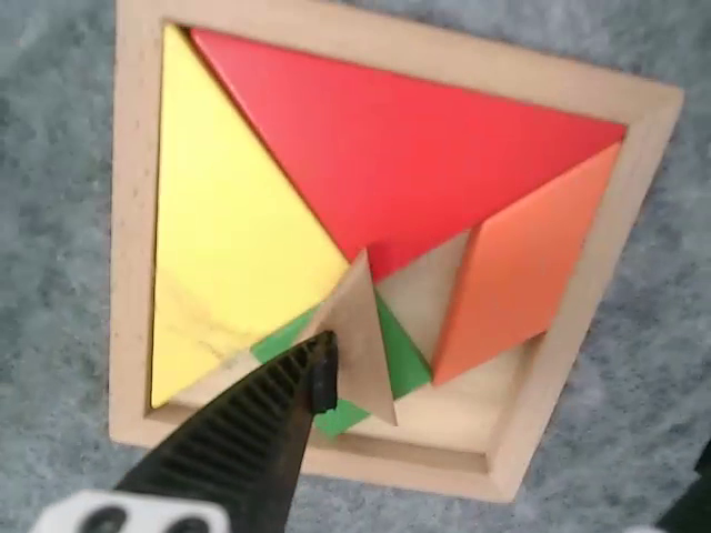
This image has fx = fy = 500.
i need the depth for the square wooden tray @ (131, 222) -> It's roughly 11.9 centimeters from the lens.
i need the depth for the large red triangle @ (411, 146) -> It's roughly 11.2 centimeters from the lens.
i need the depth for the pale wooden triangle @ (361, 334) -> It's roughly 12.2 centimeters from the lens.
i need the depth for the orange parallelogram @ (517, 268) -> It's roughly 12.3 centimeters from the lens.
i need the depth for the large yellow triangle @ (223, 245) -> It's roughly 12.1 centimeters from the lens.
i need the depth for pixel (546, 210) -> It's roughly 11.8 centimeters from the lens.
